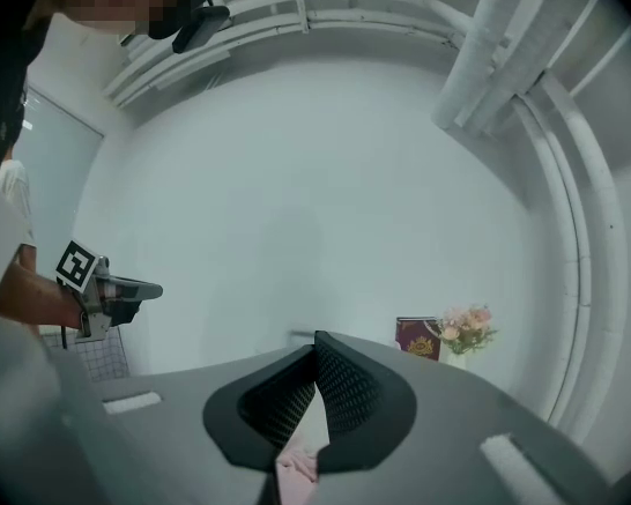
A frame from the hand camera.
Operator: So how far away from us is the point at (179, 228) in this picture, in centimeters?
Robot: Around 81cm
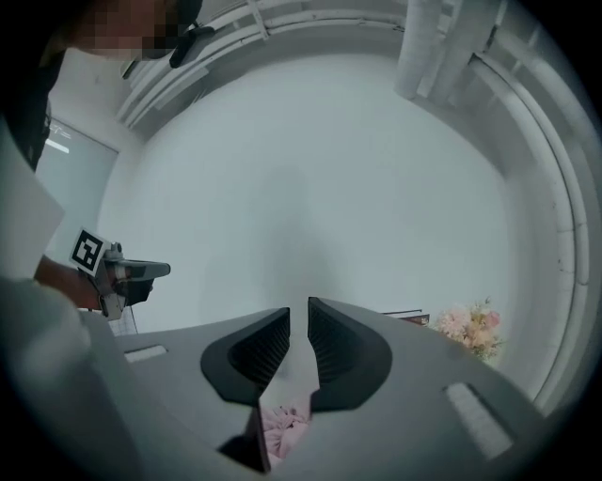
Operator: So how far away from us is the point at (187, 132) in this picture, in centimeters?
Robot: Around 74cm
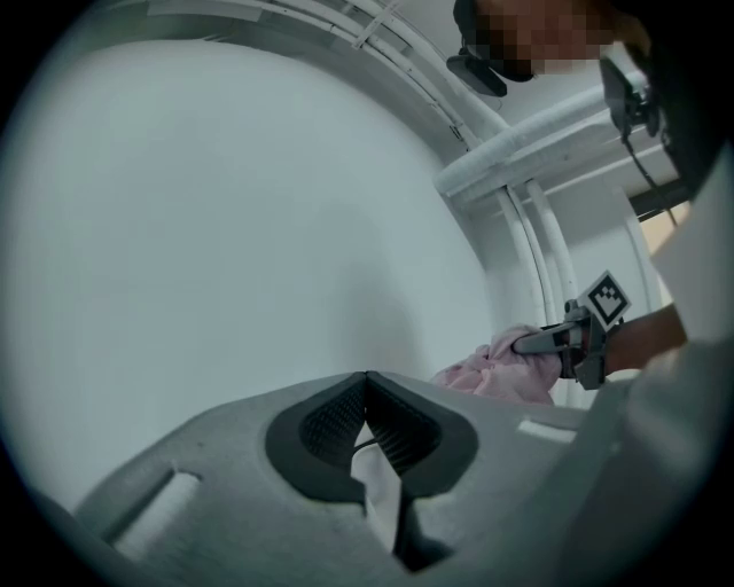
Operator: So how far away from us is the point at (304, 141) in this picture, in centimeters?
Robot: Around 39cm
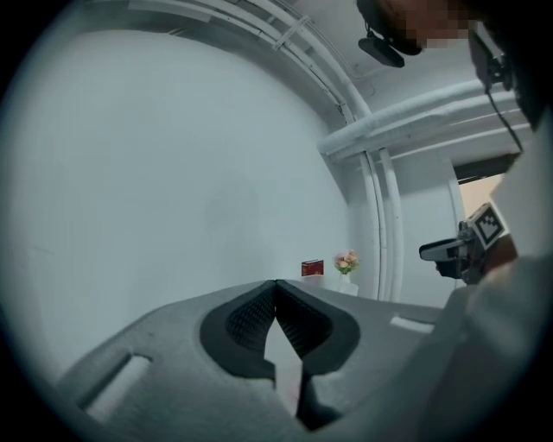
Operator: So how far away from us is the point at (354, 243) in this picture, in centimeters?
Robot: Around 128cm
